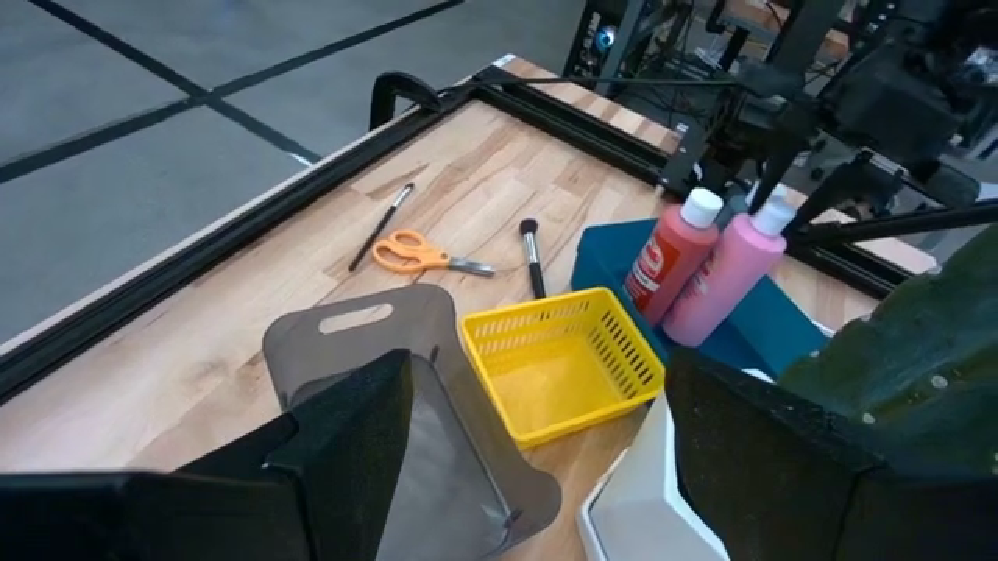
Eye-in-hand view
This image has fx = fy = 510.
Viewed in portrait after a clockwise quarter-turn, does the white cap @ (702, 208) lie toward the top or bottom?
[A] top [B] bottom
=> [B]
Which side border of the image, right or left, has more space between it and the pink bottle @ (750, 248)?
[A] right [B] left
=> [B]
Which gripper side, left or right, should face the pink bottle @ (750, 248) for a sideways push, as the camera sees it?
[A] left [B] right
=> [B]
